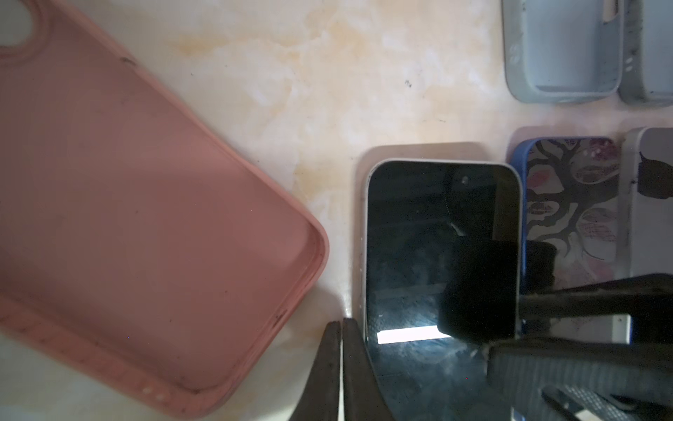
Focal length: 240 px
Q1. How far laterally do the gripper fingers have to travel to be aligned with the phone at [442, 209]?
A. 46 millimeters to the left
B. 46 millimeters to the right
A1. B.

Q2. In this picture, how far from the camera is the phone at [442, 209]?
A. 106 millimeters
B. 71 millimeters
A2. A.

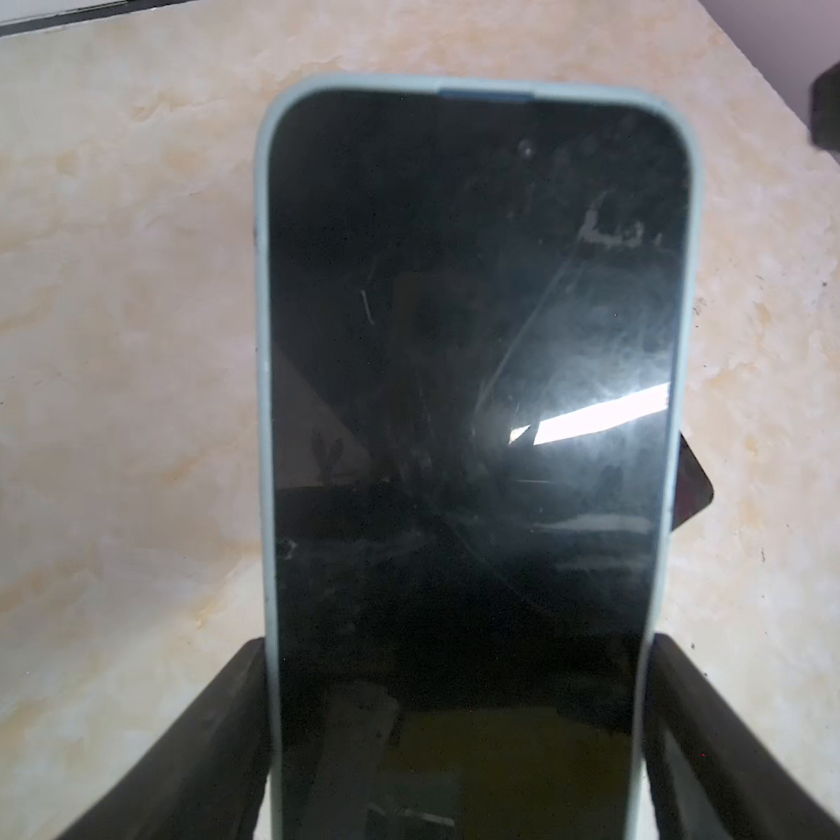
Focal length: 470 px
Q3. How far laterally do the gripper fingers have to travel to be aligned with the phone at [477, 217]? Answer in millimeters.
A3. 5 millimeters to the right

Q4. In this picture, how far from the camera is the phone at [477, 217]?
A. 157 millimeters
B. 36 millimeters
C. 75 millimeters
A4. C.

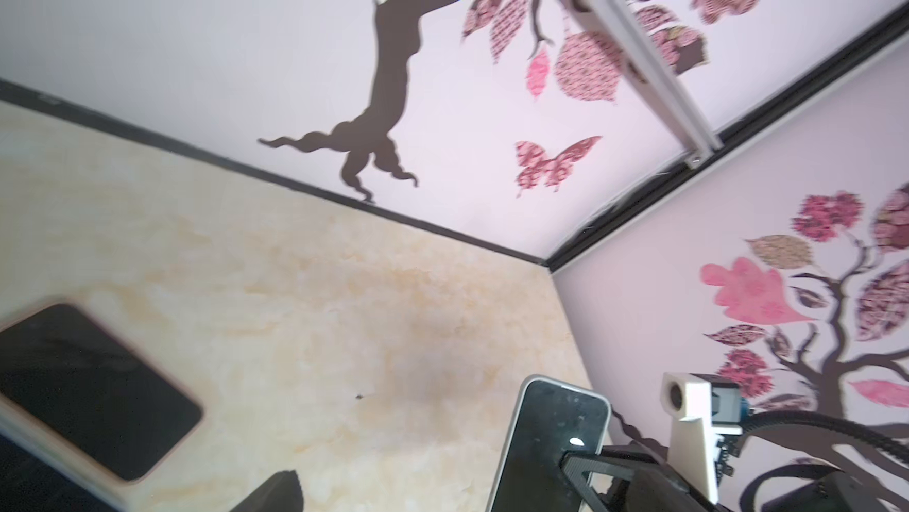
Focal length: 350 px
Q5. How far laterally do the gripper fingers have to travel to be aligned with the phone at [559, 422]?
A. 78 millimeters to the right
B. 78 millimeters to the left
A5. A.

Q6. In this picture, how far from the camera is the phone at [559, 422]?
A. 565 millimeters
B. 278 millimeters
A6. B.

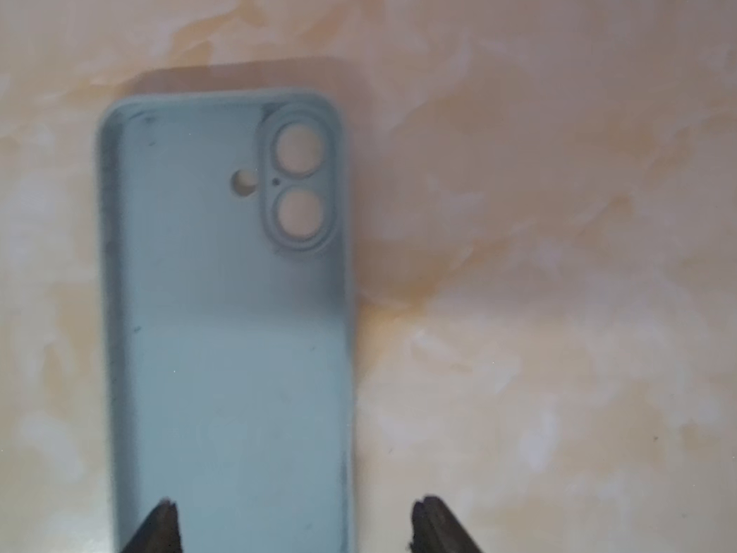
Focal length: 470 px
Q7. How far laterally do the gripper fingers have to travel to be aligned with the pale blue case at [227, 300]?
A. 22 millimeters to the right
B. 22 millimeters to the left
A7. B.

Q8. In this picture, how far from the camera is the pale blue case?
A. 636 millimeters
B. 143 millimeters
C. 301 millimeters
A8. B.

